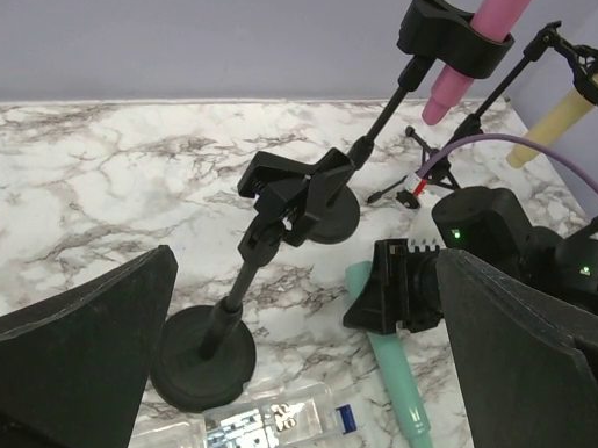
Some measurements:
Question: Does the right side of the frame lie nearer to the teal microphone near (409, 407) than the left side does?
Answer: yes

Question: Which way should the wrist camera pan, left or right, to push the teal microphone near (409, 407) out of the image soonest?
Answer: left

